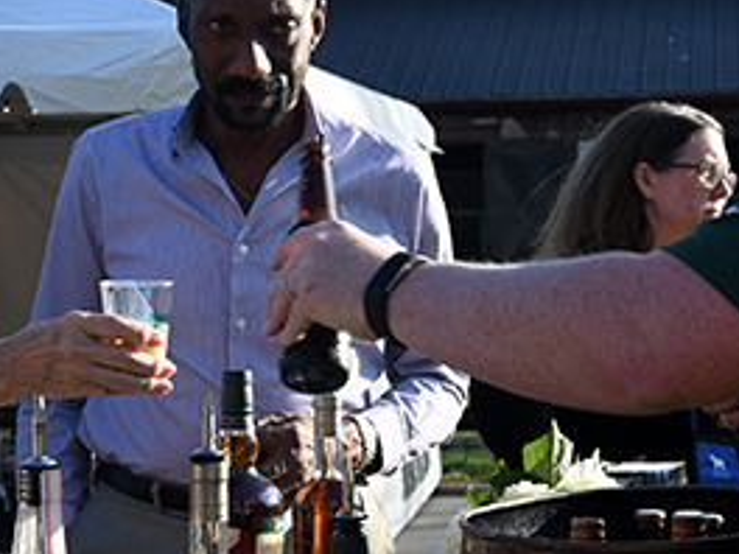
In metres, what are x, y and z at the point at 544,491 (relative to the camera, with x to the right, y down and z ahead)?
(0.25, 0.31, 2.22)

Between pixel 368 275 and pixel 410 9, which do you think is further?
pixel 410 9

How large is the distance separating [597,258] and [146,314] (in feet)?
2.53

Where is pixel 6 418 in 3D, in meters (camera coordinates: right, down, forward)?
(-1.74, 0.68, 7.42)

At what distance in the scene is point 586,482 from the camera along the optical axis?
7.97 ft

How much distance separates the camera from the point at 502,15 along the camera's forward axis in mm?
18327

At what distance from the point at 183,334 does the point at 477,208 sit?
14223 millimetres

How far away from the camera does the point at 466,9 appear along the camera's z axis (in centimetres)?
1852

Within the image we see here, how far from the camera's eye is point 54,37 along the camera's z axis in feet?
22.7

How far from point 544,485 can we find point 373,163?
94 cm

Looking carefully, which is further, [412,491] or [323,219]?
[412,491]

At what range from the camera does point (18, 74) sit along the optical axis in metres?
6.94

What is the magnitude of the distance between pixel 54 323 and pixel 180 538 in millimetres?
820

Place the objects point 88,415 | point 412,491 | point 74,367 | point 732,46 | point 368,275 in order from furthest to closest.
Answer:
1. point 732,46
2. point 412,491
3. point 88,415
4. point 74,367
5. point 368,275

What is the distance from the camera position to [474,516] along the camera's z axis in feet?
6.59

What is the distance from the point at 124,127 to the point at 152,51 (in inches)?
145

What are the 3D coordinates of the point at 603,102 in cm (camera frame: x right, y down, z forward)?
(244, -183, 1625)

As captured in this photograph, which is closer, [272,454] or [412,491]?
[272,454]

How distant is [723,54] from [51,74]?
36.9ft

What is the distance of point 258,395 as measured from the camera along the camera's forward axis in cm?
288

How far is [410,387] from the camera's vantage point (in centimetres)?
289

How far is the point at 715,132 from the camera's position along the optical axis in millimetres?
4300

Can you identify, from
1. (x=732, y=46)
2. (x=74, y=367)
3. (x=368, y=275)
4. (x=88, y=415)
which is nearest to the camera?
(x=368, y=275)
